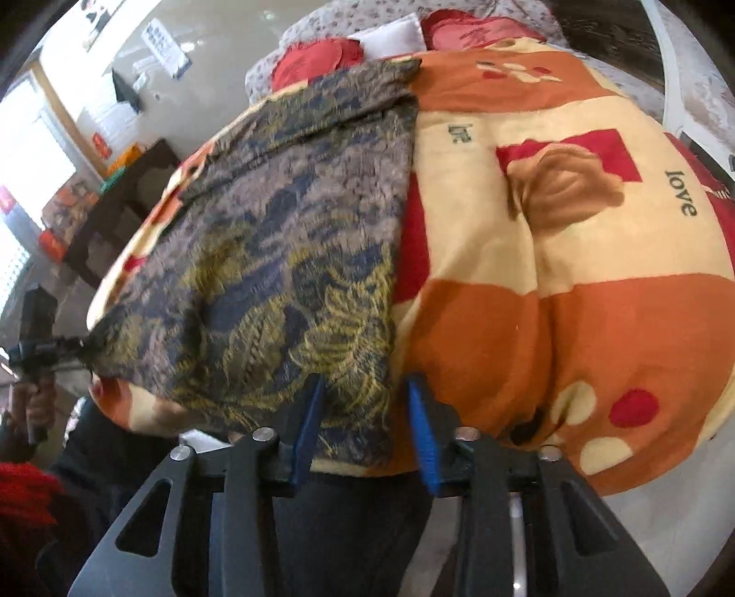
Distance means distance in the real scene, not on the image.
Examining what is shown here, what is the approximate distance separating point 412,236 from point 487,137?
0.176m

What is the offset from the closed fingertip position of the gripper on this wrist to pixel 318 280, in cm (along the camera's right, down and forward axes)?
(-2.5, -5.0, 0.7)

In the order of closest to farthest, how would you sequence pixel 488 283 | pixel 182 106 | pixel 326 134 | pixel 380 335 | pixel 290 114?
pixel 380 335, pixel 488 283, pixel 326 134, pixel 290 114, pixel 182 106

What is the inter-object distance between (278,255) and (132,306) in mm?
267

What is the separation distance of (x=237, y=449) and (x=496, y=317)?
0.118m

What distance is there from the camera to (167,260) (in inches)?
11.23

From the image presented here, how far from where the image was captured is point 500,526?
4.2 cm

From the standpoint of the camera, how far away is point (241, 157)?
380mm

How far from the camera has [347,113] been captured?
28.6 cm

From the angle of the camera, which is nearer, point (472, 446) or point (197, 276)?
point (472, 446)

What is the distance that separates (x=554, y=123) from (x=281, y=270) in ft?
1.007

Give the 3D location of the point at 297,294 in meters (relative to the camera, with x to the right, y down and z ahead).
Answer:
(-0.034, -0.007, 0.135)

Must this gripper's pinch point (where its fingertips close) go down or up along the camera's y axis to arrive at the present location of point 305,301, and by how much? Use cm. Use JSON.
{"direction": "up", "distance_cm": 4.0}

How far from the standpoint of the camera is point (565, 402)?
4.56 inches

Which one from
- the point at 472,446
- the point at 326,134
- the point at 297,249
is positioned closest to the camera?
the point at 472,446

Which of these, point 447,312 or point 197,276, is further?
point 197,276

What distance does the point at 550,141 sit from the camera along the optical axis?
0.193 meters

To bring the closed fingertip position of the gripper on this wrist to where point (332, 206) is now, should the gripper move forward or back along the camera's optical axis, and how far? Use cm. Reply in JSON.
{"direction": "forward", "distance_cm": 4.9}

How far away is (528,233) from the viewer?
0.168 meters

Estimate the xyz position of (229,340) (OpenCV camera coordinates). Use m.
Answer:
(-0.075, 0.017, 0.141)

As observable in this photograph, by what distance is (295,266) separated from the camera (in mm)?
147

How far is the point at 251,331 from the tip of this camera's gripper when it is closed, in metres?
0.064

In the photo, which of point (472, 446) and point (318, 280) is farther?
point (318, 280)

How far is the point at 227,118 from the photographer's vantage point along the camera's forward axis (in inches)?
48.94

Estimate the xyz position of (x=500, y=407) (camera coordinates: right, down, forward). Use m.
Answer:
(0.058, 0.043, 0.108)

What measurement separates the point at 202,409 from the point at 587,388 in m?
0.209

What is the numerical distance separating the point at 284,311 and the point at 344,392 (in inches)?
2.03
